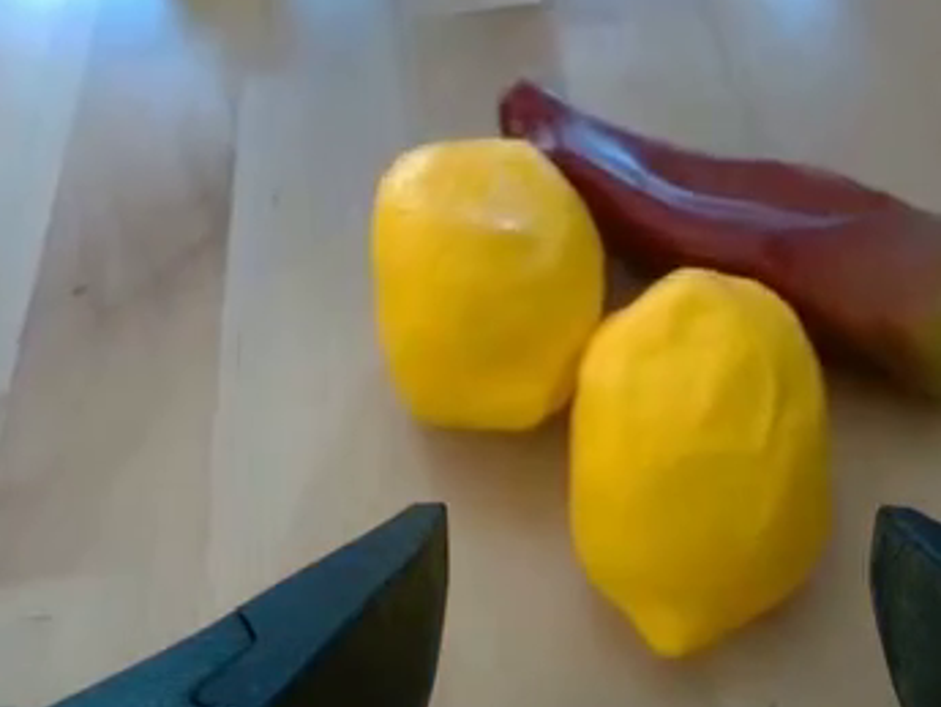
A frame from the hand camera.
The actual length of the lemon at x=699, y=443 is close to 6 centimeters.
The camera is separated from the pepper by 17 centimeters.
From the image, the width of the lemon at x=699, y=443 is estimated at 4 centimeters.
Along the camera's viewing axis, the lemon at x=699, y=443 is 14 centimeters out.
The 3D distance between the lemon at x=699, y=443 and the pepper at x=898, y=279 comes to 6 centimeters.
